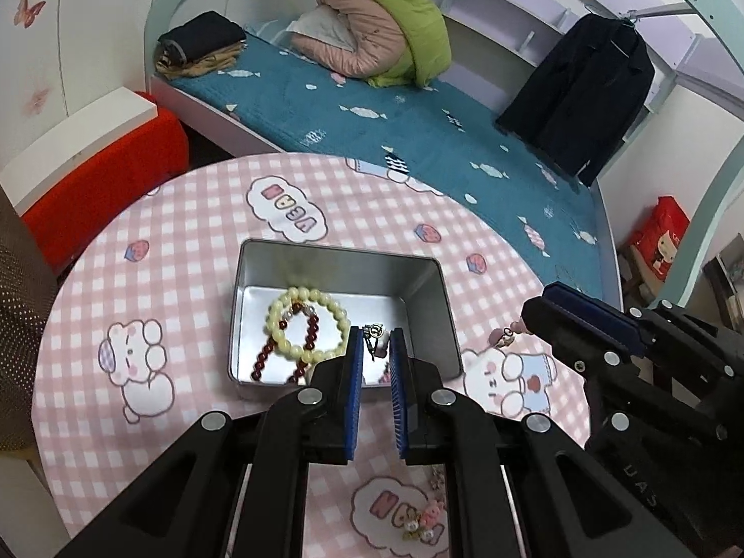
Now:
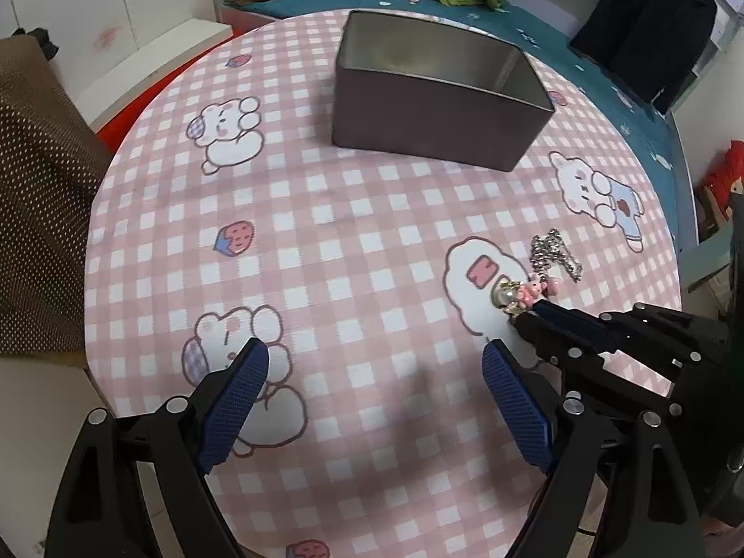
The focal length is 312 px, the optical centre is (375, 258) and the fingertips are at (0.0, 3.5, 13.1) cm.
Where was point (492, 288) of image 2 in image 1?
[393, 515]
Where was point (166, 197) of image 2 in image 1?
[99, 439]
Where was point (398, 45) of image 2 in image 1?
[302, 263]
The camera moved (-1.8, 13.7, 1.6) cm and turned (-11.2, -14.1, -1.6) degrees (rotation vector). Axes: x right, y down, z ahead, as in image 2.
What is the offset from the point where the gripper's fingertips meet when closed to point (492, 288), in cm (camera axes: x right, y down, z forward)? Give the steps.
Match in image 1: (393, 515)
Lens distortion: too large to triangulate
Depth ≈ 18.1 cm
Right of the camera ≈ 7.2 cm
Down from the camera ≈ 1.8 cm
From the fingertips = (right, down, depth) - fingertips = (7.2, 1.8, 18.1) - (0.0, 3.5, 13.1) = (7.2, -1.7, 5.0) cm
Between the fingers? no
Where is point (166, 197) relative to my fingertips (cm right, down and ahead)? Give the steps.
Match in image 1: (99, 439)
Lens distortion: too large to triangulate
Depth ≈ 17.6 cm
Right of the camera ≈ -14.4 cm
Down from the camera ≈ -4.2 cm
From the fingertips = (right, down, depth) - fingertips = (-14.4, -4.2, 17.6) - (0.0, 3.5, 13.1) = (-14.4, -7.7, 4.5) cm
Between the fingers? no
